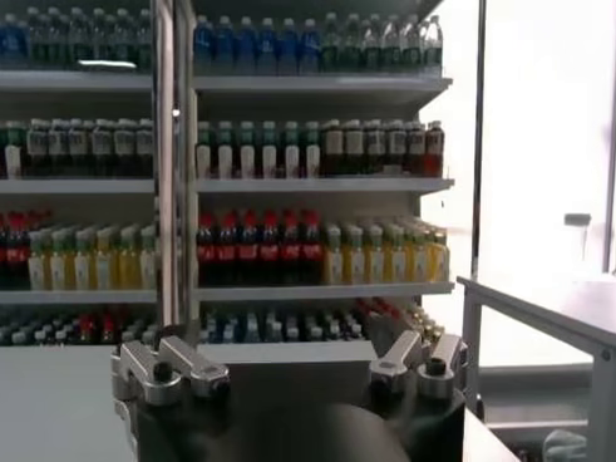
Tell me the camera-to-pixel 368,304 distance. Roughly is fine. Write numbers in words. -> Five feet.
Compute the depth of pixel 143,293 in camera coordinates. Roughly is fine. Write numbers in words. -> Four feet.
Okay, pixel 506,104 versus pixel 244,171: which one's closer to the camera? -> Pixel 244,171.
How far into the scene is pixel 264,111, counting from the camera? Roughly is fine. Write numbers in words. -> Five feet.
